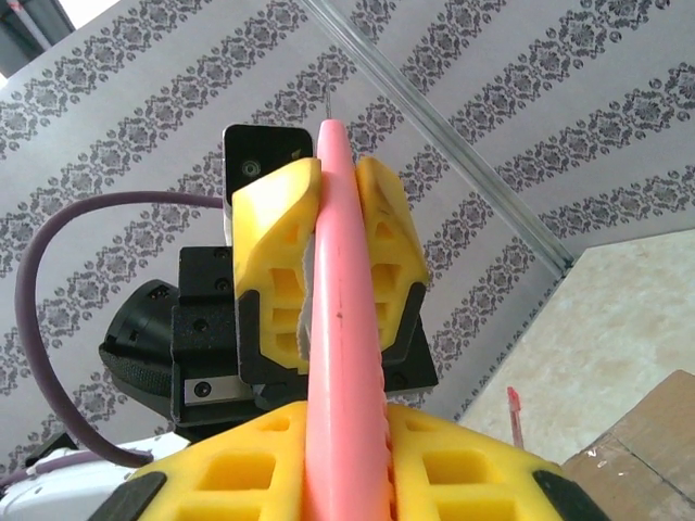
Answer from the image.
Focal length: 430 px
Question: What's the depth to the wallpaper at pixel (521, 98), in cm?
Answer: 69.3 cm.

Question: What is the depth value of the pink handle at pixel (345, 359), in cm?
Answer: Maybe 7.6 cm.

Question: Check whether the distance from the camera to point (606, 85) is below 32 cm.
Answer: no

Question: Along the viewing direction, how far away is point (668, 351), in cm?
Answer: It's 51.7 cm away.

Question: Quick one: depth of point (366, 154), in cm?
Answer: Roughly 83.9 cm from the viewpoint.

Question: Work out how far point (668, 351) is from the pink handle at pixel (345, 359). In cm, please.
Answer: Best guess: 59.8 cm.

